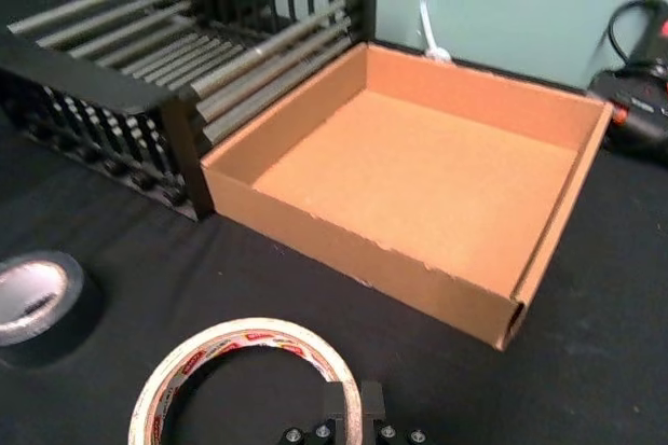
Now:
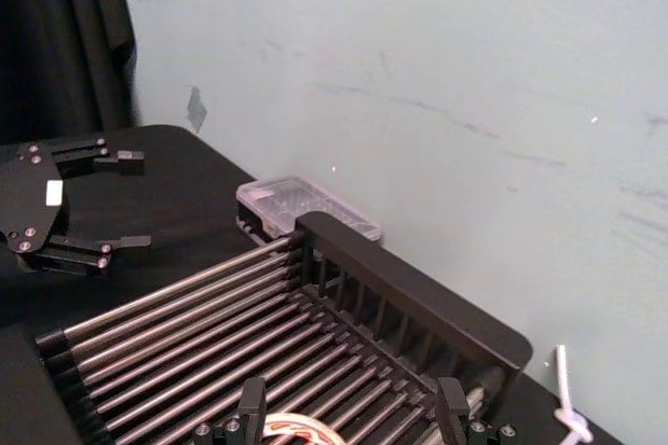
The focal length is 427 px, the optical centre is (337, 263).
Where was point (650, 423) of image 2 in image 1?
[491, 35]
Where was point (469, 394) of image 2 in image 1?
[336, 1]
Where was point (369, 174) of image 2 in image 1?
out of view
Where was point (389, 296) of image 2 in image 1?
out of view
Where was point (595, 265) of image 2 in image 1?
out of view
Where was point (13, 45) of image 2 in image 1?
out of view
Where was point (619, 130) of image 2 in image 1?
out of view
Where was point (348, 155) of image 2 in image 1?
out of view
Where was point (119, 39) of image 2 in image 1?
out of view
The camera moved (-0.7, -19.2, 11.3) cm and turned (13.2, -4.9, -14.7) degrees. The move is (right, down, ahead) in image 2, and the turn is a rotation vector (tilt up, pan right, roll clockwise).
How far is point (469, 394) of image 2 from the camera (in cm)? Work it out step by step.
Same point in image 1: (336, 1)
Lens distortion: small
Corrected for the turn = (336, 1) rotated by (-13.2, 4.9, 14.7) degrees = (419, 131)
Parallax in y = 131 − 394 = -263 px
Pixels from centre = 131 − 263 = -132 px
Depth = (focal length × move down − pixels from centre × move ahead) / parallax = (427 × (-19.2) − (-132) × 11.3) / (-263) = (-8198.4 − (-1491.6)) / (-263) = -6706.8 / (-263) = 25.5 cm
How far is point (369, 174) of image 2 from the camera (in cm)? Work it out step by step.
Same point in image 1: out of view, so can't triangulate
Estimated depth ≈ 44.5 cm
